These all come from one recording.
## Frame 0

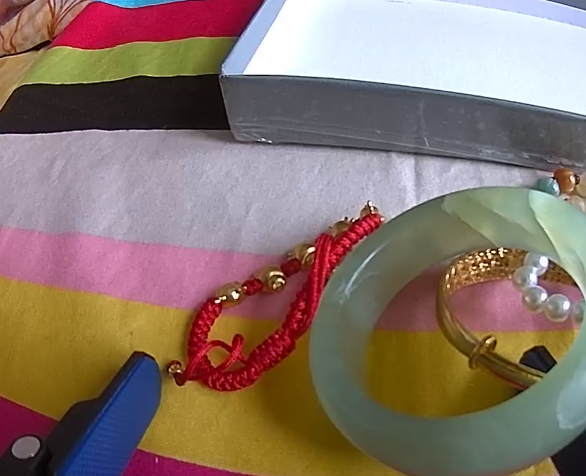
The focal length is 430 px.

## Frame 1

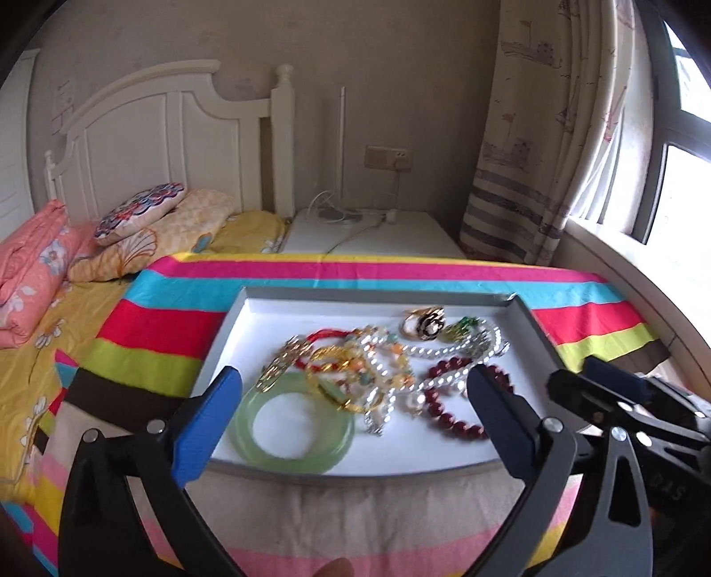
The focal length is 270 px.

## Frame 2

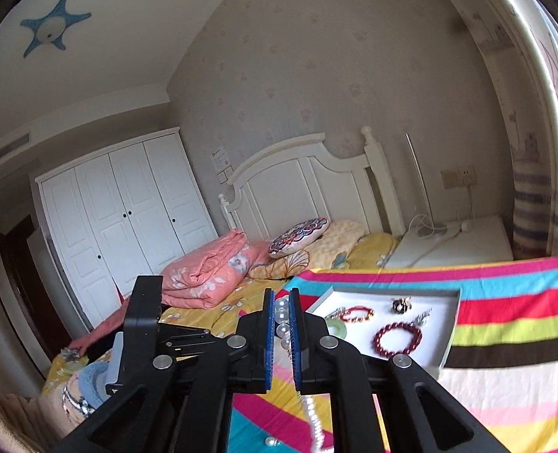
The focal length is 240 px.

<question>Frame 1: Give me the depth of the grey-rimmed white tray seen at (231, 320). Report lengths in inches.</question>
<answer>The depth of the grey-rimmed white tray seen at (231, 320) is 8.7 in.</answer>
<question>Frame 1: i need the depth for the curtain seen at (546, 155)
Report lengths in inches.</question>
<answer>The curtain seen at (546, 155) appears at a camera distance of 21.7 in.</answer>
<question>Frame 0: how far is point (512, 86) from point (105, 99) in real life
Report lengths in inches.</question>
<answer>The estimated distance from point (512, 86) to point (105, 99) is 8.4 in.</answer>
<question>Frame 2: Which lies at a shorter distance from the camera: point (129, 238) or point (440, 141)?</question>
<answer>In the depth comparison of point (129, 238) and point (440, 141), the closer one is point (440, 141).</answer>
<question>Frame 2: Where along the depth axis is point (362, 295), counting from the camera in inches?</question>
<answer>In camera coordinates, point (362, 295) has a depth of 17.9 in.</answer>
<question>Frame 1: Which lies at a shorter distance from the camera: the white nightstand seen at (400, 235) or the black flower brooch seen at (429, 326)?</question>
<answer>In the depth comparison of the white nightstand seen at (400, 235) and the black flower brooch seen at (429, 326), the closer one is the black flower brooch.</answer>
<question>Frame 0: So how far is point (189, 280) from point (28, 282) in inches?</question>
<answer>Measured point to point, point (189, 280) and point (28, 282) are 2.7 in apart.</answer>
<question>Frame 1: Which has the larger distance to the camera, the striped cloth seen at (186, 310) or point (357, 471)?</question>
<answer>Of the two, the striped cloth seen at (186, 310) and point (357, 471), the farther is the striped cloth seen at (186, 310).</answer>
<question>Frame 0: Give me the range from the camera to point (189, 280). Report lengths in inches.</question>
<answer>The z-distance from the camera to point (189, 280) is 5.4 in.</answer>
